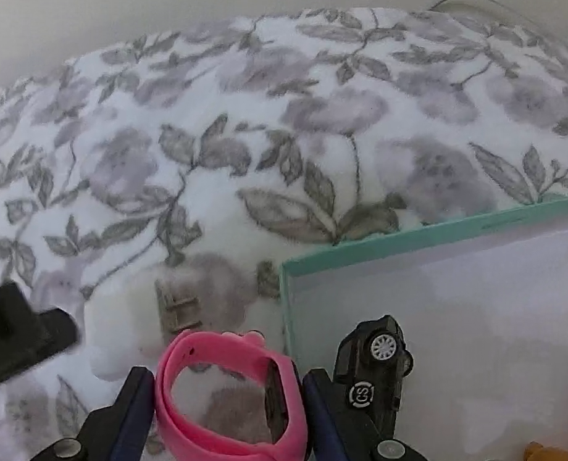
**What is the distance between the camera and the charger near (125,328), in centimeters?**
The camera is 19.0 centimeters from the charger near (125,328).

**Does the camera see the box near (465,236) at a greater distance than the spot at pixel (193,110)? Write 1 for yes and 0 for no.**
0

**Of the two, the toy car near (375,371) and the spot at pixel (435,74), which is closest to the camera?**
Should be the toy car near (375,371).

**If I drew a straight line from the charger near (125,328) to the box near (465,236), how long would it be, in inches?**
About 7.3 inches.

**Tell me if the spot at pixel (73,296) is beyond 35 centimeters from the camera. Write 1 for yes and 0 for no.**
0

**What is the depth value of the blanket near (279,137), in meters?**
The depth is 0.242 meters.

